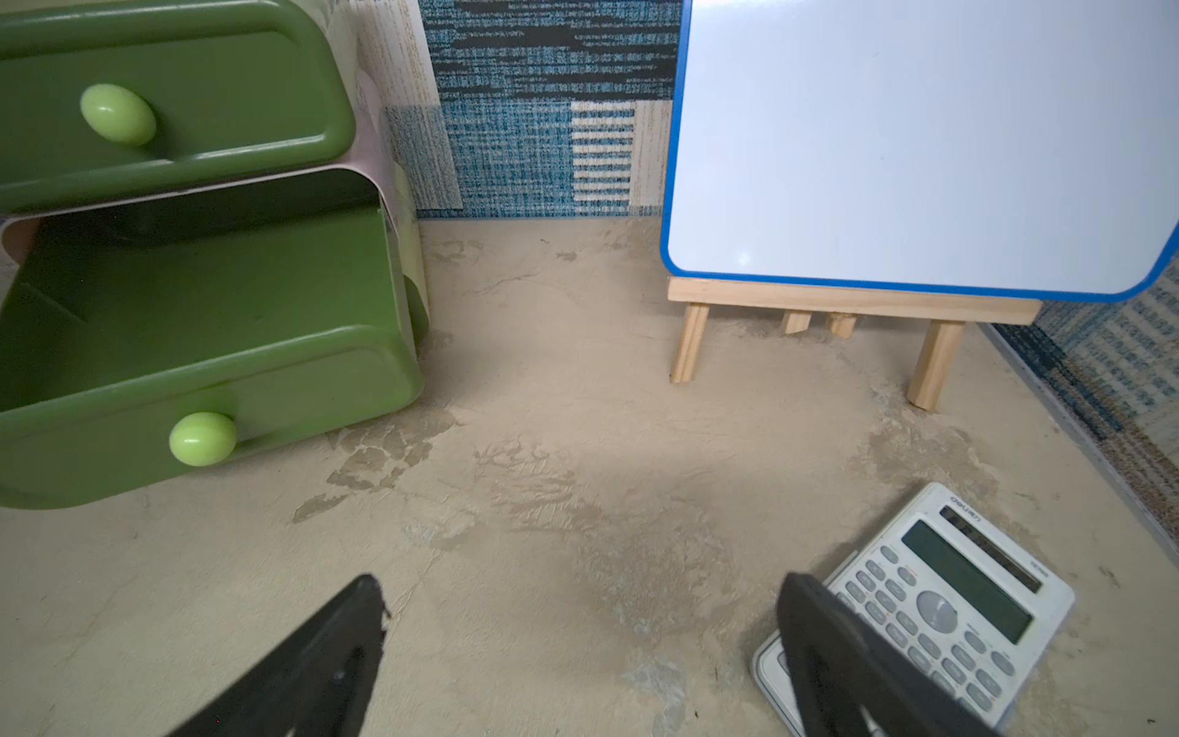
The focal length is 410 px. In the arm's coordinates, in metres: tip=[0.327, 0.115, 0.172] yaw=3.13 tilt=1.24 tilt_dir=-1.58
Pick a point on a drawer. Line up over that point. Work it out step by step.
Drawer: pixel (191, 299)
Going straight down, the gripper lands at: (591, 712)
Error right in the picture ~ -0.263 m
Error up in the picture ~ 0.190 m
Picture right, in the arm's axes = (cos(yaw), sin(yaw)) = (cos(3.13), sin(3.13)) = (-1.000, 0.012)
Picture up, in the arm's axes = (-sin(yaw), cos(yaw)) = (-0.012, -1.000)
Move = error right * picture right + error up * picture up = -0.263 * (-1.000, 0.012) + 0.190 * (-0.012, -1.000) = (0.261, -0.193) m
New position = tip + move = (0.327, 0.115) + (0.261, -0.193) = (0.588, -0.078) m
Distance to move = sqrt(0.261**2 + (-0.193)**2) = 0.325 m
Lined up to begin with (within 0.02 m)? 0.325 >= 0.02, so no
